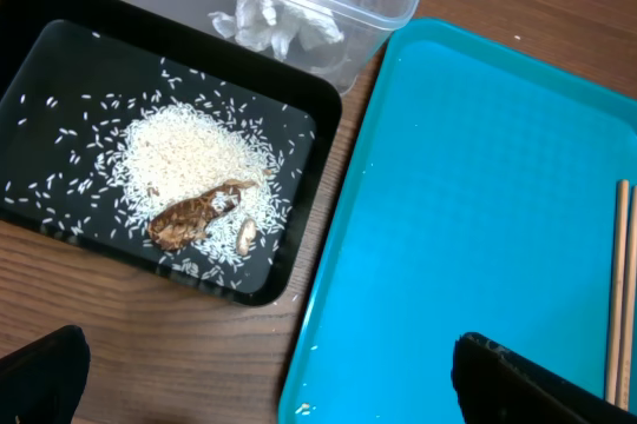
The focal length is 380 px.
What is the current distance between the fingertips and the thin wooden stick at x=621, y=217, in millimetres?
Roughly 429 mm
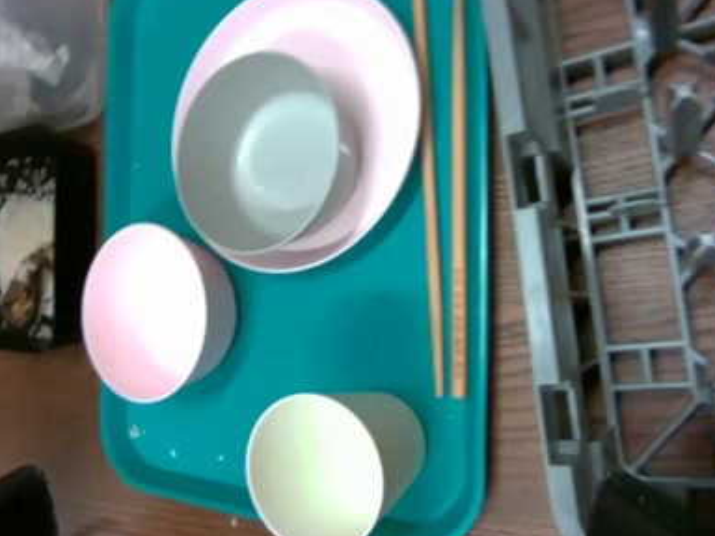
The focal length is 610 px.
What is the current distance between the fingertips and the teal tray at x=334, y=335, in millimetres?
Roughly 285 mm
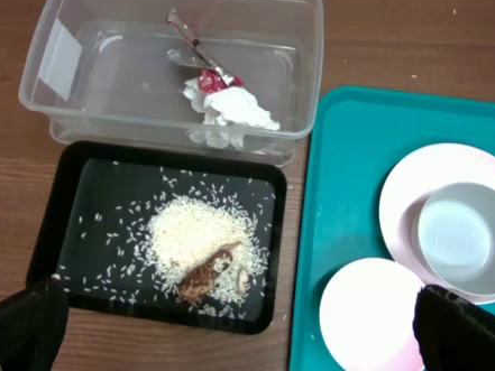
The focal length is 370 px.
What is the current distance between the fingertips and the teal plastic serving tray at x=377, y=123, in millimetres?
Roughly 429 mm
